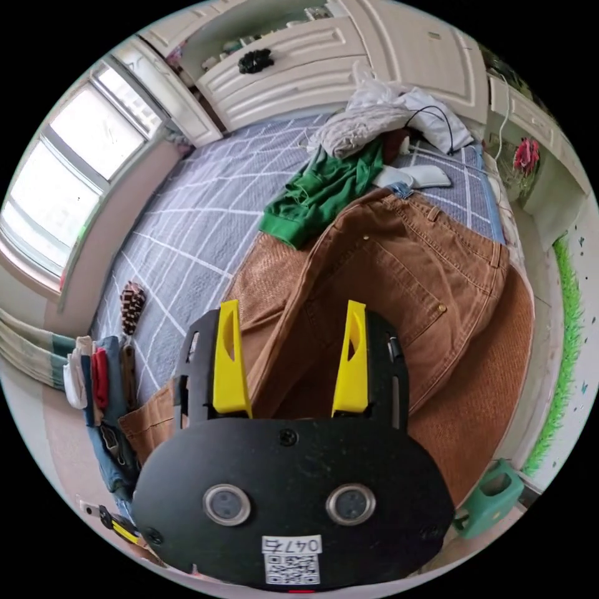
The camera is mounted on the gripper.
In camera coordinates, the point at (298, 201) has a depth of 15 inches.
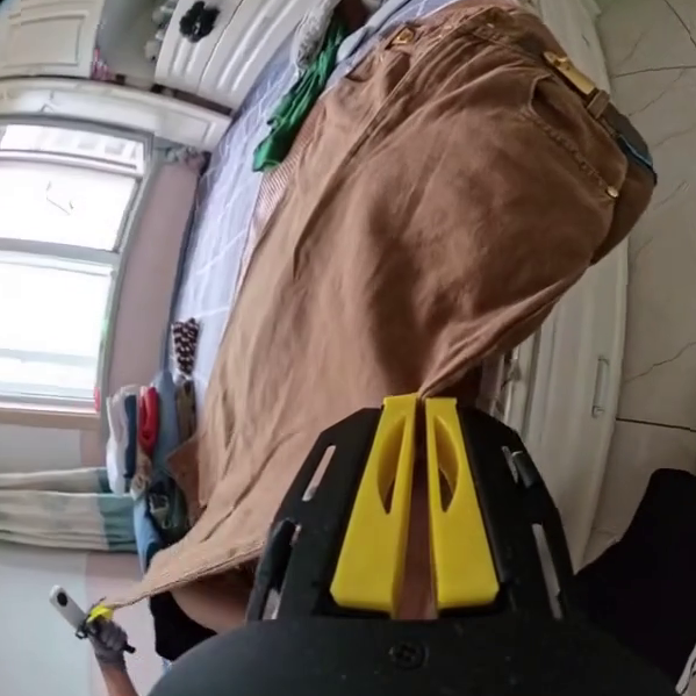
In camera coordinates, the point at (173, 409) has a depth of 37 inches.
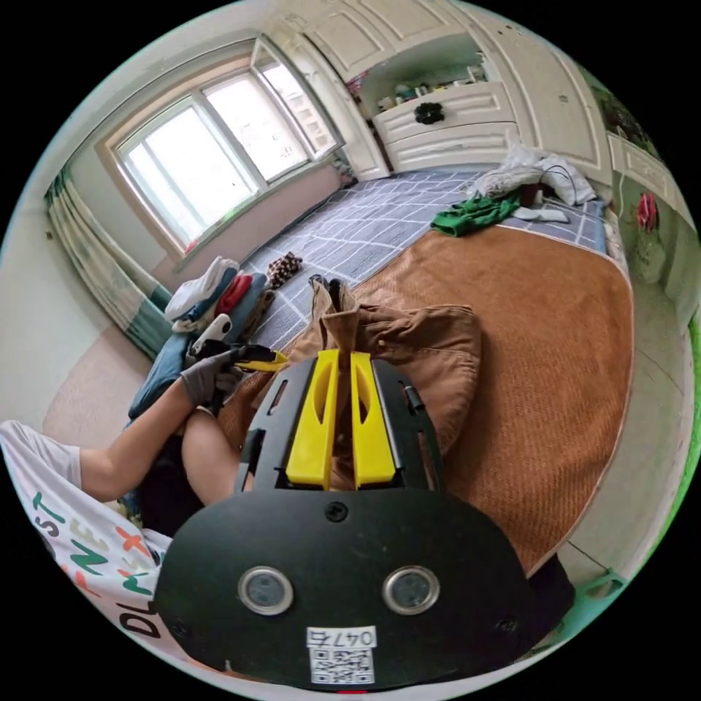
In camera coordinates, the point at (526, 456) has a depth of 7 inches.
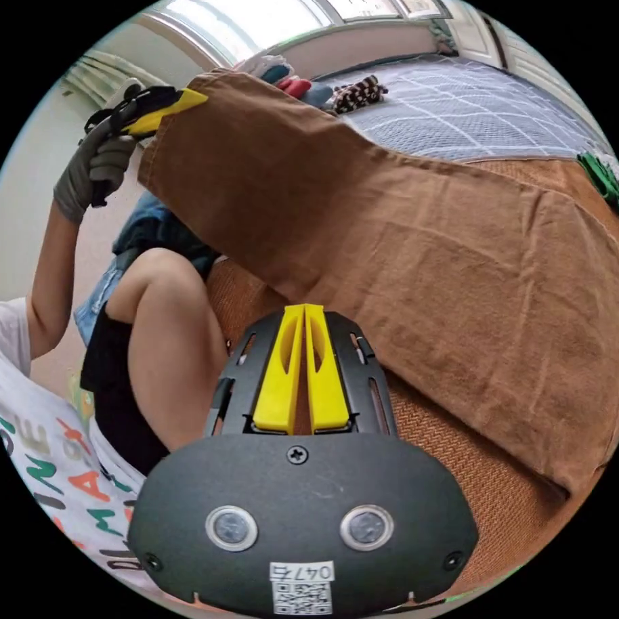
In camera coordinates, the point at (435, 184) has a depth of 7 inches.
